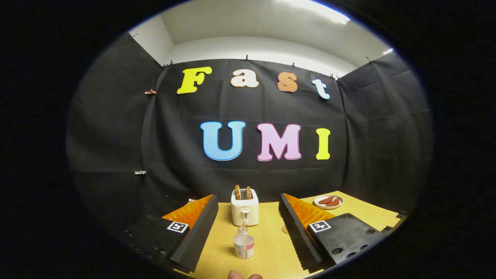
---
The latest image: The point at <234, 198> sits 53.6 centimetres from the camera.
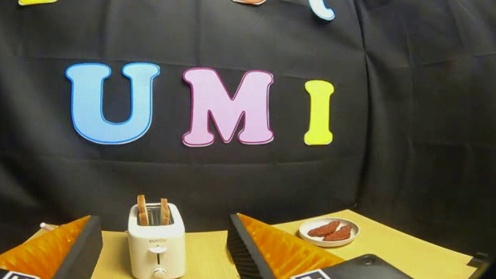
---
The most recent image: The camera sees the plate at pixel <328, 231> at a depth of 80.0 centimetres.
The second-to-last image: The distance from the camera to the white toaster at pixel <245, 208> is 47.8 centimetres.
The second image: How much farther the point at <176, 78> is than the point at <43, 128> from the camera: 21.3 centimetres.
